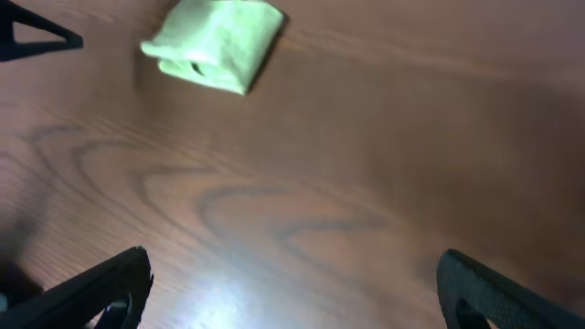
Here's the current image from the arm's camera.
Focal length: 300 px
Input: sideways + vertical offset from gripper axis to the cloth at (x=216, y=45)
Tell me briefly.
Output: Shift 3.4 inches left and 2.1 inches up.
